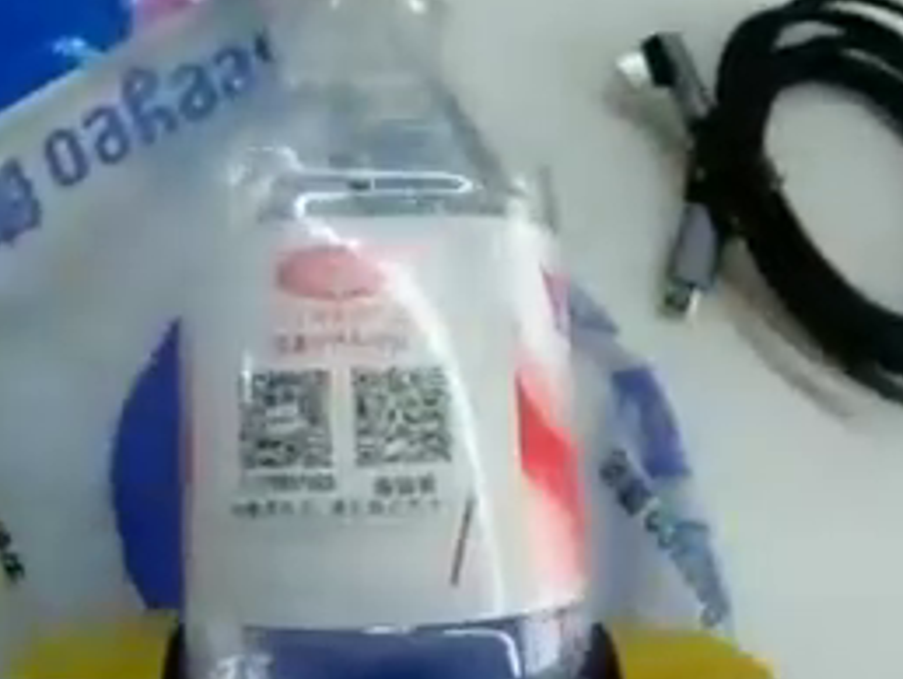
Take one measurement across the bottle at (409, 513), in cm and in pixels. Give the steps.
Physical span: about 5.1 cm
Opposite edges: (192, 517), (584, 511)
Apparent span = sqrt((584 - 192)^2 + (517 - 511)^2) = 392 px
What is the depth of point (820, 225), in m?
0.161
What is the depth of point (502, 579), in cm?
8.6
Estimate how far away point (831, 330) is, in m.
0.145
